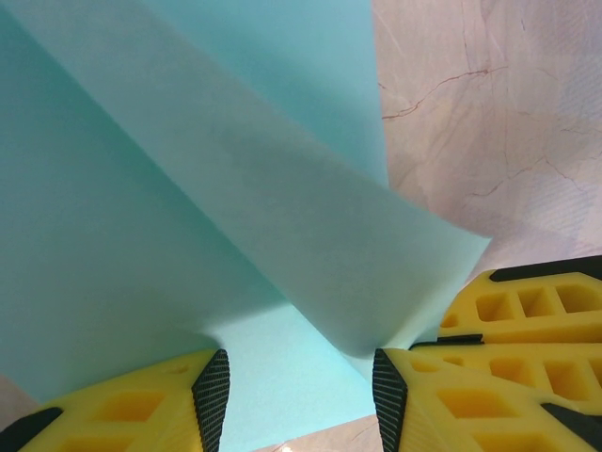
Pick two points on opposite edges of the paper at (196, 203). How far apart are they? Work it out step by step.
Real size ≈ 6.6 cm
Edge pixels: (89, 382), (260, 98)
Size in pixels = √((260 − 89)² + (382 − 98)²) = 332 px
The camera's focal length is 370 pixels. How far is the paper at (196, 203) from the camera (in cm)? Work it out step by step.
Depth = focal length × real size ÷ size in pixels = 370 × 6.6 ÷ 332 = 7.4 cm
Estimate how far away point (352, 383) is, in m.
0.138
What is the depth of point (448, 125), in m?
0.118
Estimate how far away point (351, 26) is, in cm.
8.1
